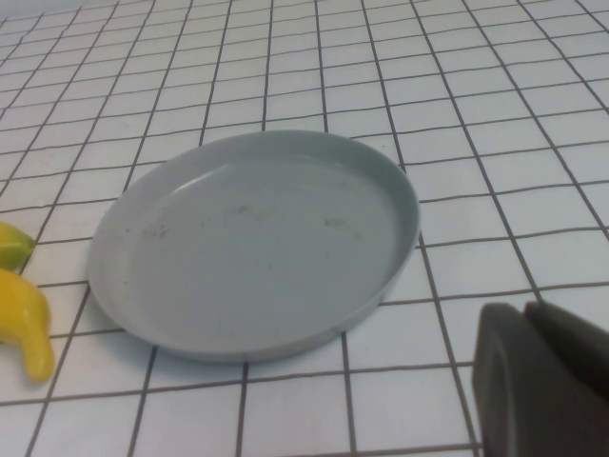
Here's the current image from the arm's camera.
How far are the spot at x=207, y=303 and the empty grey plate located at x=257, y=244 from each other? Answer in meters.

~0.053 meters

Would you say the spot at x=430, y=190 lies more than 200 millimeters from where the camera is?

yes

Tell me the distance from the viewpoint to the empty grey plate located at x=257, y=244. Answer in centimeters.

~36.4 centimeters

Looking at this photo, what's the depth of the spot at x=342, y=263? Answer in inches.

~13.5 inches

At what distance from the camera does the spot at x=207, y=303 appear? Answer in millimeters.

~332 millimeters

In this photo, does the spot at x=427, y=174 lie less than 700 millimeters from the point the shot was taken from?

yes

